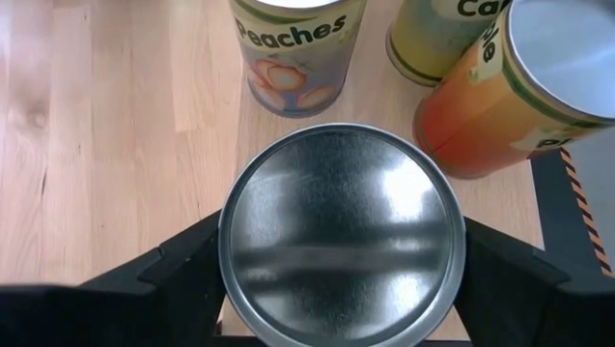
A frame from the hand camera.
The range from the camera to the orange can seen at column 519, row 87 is 12.2 centimeters.
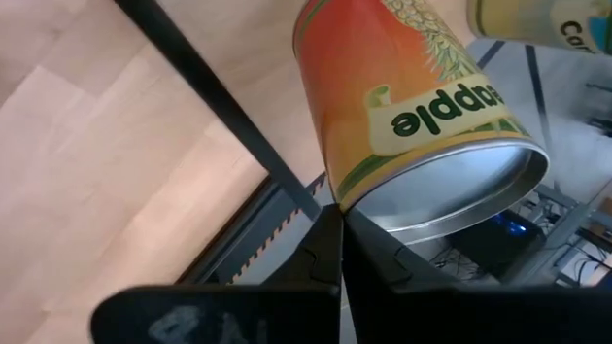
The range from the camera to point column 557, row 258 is 217.0 centimeters.
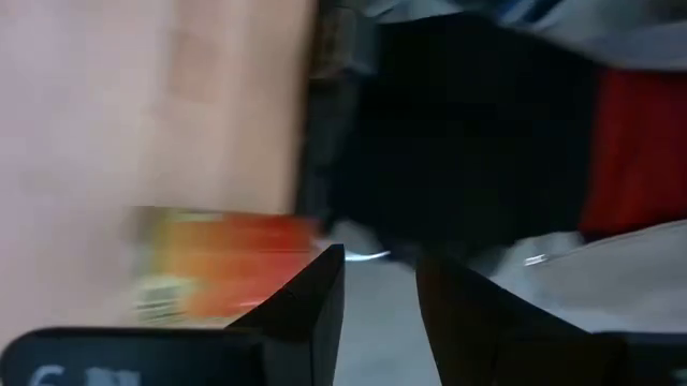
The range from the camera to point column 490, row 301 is 6.8 centimeters.
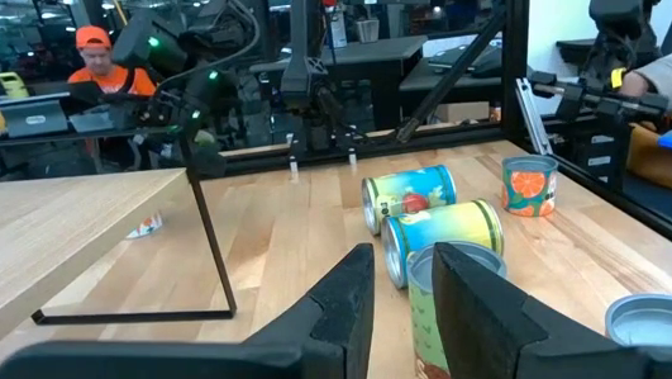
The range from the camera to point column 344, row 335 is 6.1 centimeters.
